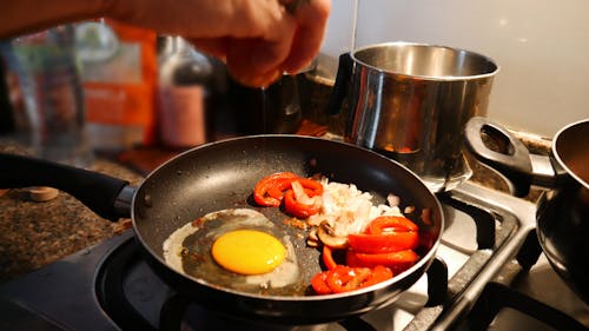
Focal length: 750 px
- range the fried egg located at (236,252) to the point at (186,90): 7 inches.
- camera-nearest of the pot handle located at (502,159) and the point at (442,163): The pot handle located at (502,159).
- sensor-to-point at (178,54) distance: 29 inches.
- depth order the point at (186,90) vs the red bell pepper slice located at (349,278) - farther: The point at (186,90).
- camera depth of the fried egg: 26 inches.
